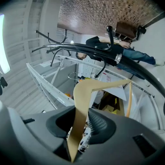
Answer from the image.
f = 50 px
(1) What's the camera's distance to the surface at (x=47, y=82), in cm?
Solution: 25.8 centimetres.
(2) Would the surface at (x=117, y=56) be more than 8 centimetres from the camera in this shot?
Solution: Yes.
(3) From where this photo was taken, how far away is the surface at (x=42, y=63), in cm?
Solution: 57.0 centimetres.
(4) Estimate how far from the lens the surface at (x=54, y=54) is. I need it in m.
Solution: 0.557 metres.
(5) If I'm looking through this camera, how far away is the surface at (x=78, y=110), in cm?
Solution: 10.0 centimetres.
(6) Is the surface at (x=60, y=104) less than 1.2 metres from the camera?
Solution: Yes.
